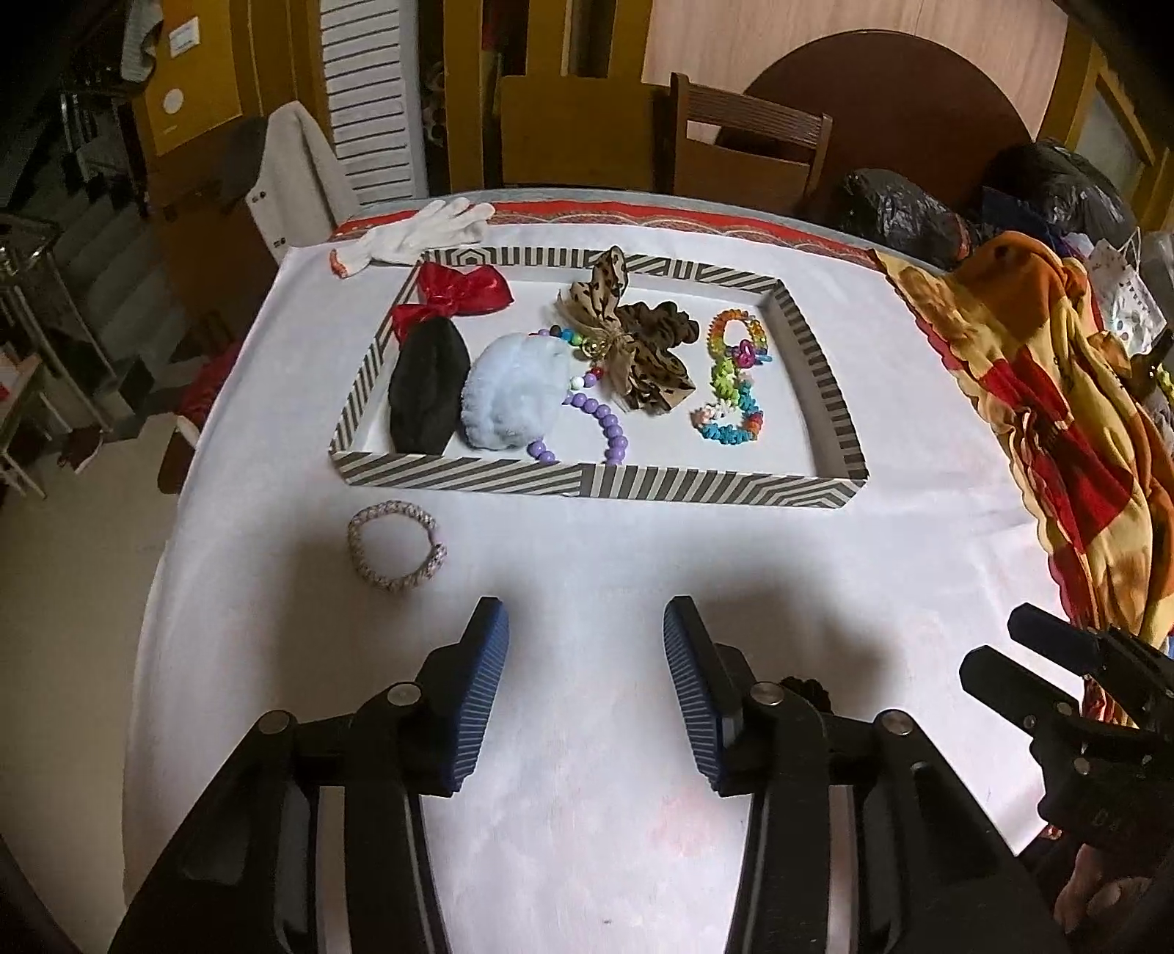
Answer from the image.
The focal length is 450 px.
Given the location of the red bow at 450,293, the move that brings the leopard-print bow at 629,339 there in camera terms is 0.142 m left, 0.052 m up and 0.019 m forward.
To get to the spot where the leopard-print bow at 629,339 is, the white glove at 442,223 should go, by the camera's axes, 0.196 m right, 0.196 m down and 0.117 m back.
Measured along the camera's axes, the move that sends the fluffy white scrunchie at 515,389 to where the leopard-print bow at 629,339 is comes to 0.071 m right, 0.051 m up and 0.060 m forward.
